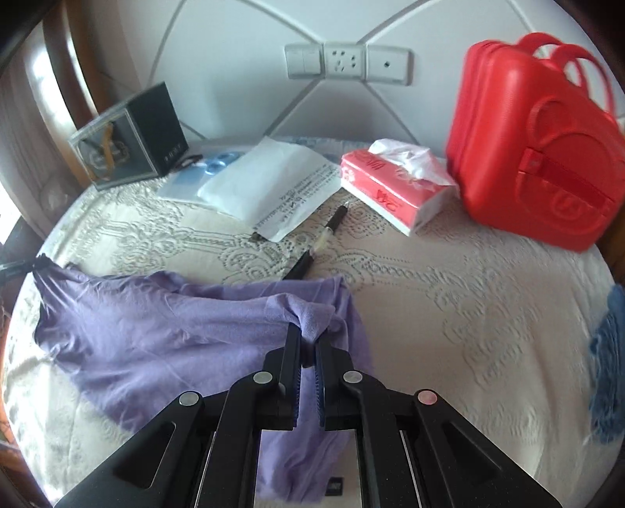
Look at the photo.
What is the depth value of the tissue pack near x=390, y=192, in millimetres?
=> 237 millimetres.
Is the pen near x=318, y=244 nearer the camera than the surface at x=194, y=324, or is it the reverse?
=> The surface at x=194, y=324.
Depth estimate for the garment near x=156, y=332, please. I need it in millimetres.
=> 208 millimetres.
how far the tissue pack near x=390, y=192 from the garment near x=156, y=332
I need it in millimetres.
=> 288 millimetres.
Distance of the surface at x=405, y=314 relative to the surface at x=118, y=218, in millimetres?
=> 492 millimetres.
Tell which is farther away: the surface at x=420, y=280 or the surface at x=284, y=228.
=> The surface at x=284, y=228.
